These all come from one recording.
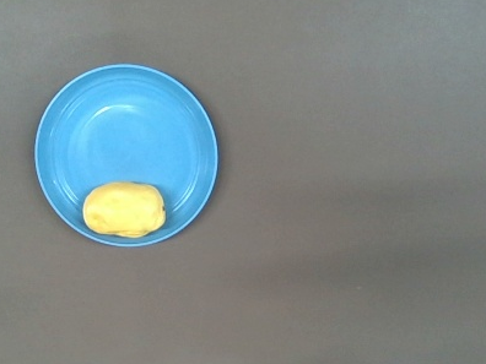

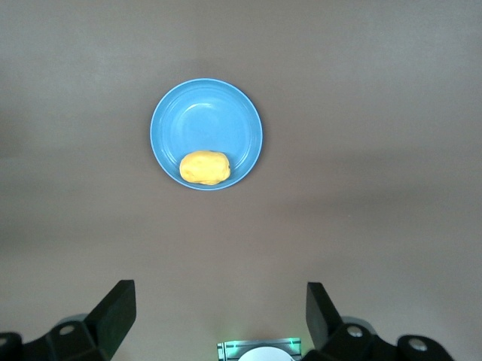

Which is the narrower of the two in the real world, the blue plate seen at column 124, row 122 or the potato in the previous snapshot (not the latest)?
The potato.

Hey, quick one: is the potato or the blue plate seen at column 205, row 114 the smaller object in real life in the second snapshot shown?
The potato.

